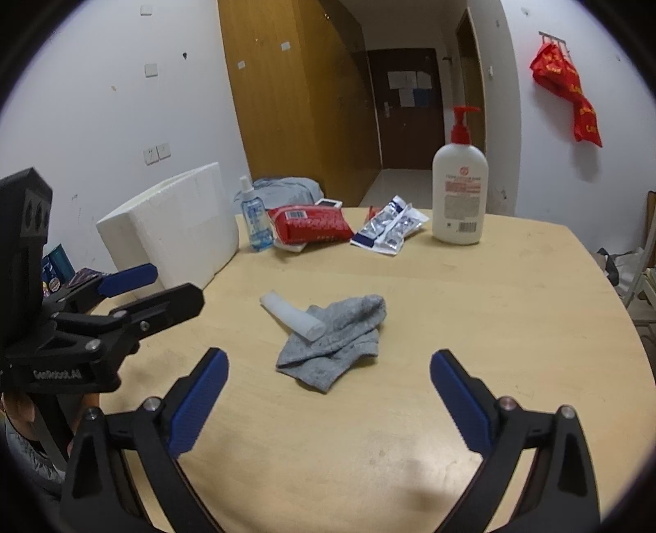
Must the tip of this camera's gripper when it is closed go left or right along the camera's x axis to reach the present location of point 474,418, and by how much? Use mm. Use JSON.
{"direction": "right", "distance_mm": 49}

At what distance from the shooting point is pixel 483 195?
28.4 centimetres

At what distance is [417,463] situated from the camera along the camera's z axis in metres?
0.130

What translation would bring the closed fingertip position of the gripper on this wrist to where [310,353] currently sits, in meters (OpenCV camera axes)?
(-0.017, 0.028, 0.082)

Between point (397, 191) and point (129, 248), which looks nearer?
point (129, 248)

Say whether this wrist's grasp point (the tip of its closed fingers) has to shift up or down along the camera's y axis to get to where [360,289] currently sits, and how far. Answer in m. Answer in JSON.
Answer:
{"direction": "up", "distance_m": 0.024}

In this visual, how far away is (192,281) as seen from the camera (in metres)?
0.325

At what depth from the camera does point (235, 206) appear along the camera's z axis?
1523mm

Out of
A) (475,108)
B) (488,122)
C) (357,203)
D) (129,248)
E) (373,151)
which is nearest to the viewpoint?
(475,108)

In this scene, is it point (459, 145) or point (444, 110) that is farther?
point (444, 110)

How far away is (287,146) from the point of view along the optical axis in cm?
153.7

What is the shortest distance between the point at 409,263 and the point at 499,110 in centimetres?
175.3

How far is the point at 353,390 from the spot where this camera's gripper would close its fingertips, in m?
0.084

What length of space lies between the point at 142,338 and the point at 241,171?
1.853 metres

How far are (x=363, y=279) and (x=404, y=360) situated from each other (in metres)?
0.128

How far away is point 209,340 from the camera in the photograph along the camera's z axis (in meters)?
0.260

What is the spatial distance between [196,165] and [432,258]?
58.51 inches

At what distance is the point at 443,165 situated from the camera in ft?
0.918

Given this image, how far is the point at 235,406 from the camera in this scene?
188 millimetres

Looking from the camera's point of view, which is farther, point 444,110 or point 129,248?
point 444,110

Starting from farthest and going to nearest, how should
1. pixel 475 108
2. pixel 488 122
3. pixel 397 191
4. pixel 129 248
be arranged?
pixel 397 191, pixel 488 122, pixel 129 248, pixel 475 108

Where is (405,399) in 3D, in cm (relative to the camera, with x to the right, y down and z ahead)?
(6.0, 9.5, 17.4)

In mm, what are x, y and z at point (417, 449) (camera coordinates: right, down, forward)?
(62, 120, 139)

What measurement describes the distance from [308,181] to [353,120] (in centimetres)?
120.1

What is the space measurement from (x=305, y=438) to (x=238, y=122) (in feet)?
6.445

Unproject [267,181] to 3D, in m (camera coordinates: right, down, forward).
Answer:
(-0.447, -0.709, 1.700)

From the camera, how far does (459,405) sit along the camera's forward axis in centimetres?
7.8
